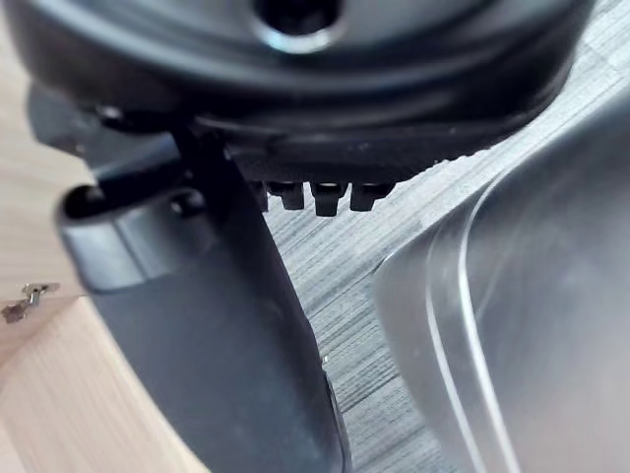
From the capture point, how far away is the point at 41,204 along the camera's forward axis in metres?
0.44

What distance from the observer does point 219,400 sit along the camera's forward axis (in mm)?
63

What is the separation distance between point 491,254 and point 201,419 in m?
0.16

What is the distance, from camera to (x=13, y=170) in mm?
380

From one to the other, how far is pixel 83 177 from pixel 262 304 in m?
0.54

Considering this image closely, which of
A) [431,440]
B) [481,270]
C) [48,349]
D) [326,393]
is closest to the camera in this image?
[326,393]

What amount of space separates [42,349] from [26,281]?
301 millimetres

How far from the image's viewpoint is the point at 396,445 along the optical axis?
557 mm

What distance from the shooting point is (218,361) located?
60 mm

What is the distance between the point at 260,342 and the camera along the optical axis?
0.06 m

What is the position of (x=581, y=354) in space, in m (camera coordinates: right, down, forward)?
(0.115, 0.051, 0.129)

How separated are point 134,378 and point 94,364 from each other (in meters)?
0.10

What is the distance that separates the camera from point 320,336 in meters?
0.60

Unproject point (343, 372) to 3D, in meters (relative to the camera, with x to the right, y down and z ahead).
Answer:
(0.045, 0.264, 0.588)

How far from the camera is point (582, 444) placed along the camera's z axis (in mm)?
132

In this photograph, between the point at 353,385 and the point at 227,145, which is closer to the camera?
the point at 227,145

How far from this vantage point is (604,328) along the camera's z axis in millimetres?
122

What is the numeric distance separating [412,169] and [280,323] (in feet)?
0.17

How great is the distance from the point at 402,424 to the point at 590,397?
51.0 cm

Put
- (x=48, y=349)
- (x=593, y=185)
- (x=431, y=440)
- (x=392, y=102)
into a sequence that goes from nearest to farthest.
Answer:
(x=392, y=102), (x=593, y=185), (x=431, y=440), (x=48, y=349)

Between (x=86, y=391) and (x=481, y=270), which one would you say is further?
(x=86, y=391)

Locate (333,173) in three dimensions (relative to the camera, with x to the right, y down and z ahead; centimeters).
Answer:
(0.3, -1.7, 7.7)

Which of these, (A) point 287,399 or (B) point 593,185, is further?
(B) point 593,185
